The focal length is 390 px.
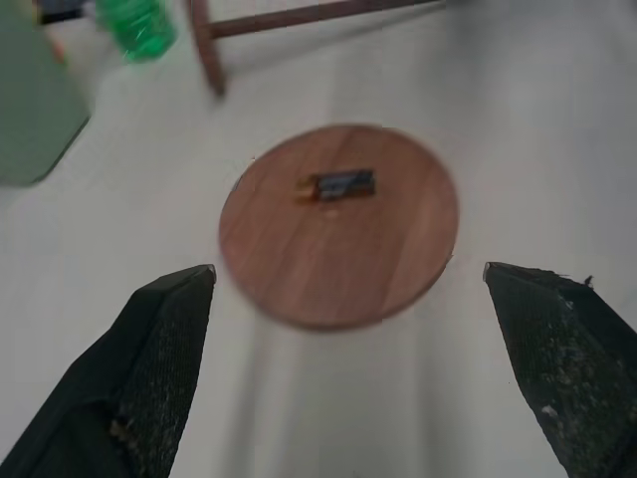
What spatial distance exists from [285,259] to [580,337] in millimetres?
169

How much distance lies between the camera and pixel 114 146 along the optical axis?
332mm

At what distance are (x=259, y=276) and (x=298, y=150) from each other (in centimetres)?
9.5

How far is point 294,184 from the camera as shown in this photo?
25.1 cm

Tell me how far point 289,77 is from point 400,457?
0.948 feet

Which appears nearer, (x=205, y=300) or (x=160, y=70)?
(x=205, y=300)

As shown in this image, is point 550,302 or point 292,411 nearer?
point 550,302

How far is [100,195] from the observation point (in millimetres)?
302

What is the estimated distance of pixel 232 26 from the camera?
1.031 feet

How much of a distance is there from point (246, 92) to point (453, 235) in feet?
0.713

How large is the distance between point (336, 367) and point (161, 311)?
140 millimetres

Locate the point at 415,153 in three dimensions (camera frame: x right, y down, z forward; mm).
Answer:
(61, -55, 247)

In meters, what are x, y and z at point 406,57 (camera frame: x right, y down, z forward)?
(0.071, -0.148, 0.315)

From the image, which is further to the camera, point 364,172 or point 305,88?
point 305,88

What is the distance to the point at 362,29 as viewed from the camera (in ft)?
1.132

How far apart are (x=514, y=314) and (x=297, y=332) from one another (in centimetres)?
13.6

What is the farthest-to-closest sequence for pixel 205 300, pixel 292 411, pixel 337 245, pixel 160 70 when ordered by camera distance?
pixel 160 70, pixel 337 245, pixel 292 411, pixel 205 300

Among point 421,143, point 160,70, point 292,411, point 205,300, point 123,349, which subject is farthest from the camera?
point 160,70

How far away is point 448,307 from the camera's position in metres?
0.201

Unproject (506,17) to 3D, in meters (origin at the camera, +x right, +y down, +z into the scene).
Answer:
(0.155, -0.185, 0.320)

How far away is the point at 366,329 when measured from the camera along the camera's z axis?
0.666 ft

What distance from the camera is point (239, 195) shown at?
0.256m

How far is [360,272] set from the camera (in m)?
0.210
